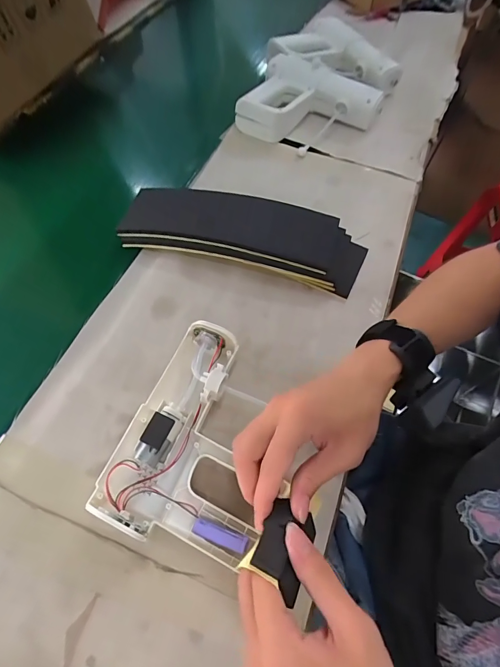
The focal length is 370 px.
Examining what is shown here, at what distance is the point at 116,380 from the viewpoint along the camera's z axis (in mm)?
420

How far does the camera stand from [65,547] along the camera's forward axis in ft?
1.105

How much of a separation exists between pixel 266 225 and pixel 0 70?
53.0cm

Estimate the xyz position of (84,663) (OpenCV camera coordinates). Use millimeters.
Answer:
(-134, 266, 297)

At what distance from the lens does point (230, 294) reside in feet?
1.585

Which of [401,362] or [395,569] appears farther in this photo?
[395,569]

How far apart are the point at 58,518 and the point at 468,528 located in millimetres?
390

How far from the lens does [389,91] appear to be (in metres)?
0.738

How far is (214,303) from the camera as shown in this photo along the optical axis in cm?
47.4

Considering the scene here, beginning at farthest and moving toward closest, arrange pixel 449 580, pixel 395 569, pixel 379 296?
pixel 379 296
pixel 395 569
pixel 449 580

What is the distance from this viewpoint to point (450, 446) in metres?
0.443

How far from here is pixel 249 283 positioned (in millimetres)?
499

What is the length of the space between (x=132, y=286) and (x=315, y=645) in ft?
1.361

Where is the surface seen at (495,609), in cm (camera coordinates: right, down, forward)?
(20.4, 23.0, 31.2)

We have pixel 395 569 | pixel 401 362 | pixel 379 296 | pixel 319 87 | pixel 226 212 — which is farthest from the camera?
pixel 319 87

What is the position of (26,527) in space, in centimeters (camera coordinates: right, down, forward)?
(-20.9, 18.1, 34.3)

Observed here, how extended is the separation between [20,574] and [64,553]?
39 millimetres

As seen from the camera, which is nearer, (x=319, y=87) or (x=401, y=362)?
(x=401, y=362)

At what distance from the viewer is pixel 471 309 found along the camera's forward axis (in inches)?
14.65

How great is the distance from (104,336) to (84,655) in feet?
0.987

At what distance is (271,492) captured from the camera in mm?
262

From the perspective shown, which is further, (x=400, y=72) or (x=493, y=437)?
(x=400, y=72)

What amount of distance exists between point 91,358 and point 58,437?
9.4 cm
